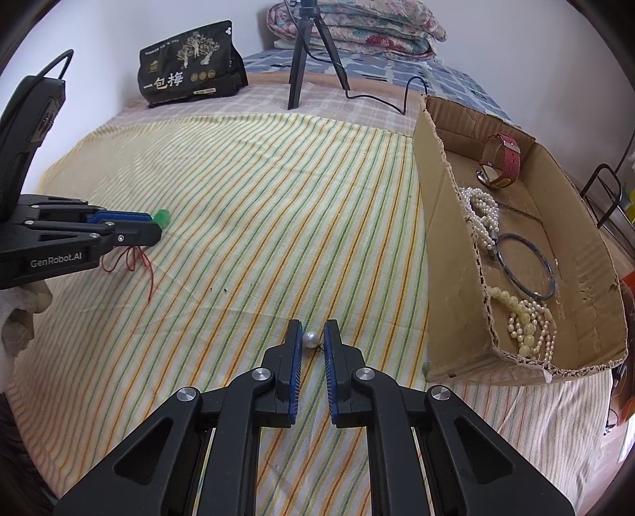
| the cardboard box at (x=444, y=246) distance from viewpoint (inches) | 4.6 |
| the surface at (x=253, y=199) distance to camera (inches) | 7.1 |
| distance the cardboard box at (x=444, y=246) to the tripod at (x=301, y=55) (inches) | 13.0 |
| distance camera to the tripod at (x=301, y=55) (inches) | 10.0 |
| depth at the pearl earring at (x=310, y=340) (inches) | 4.8 |
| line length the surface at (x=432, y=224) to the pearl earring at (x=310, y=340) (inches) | 4.1 |
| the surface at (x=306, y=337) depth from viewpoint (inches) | 4.8 |
